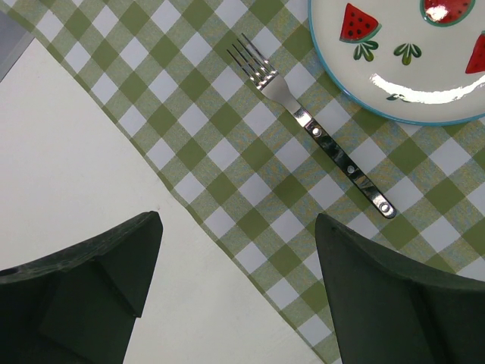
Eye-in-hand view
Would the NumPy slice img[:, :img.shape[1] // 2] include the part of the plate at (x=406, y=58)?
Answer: no
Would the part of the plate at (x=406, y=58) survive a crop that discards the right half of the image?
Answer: no
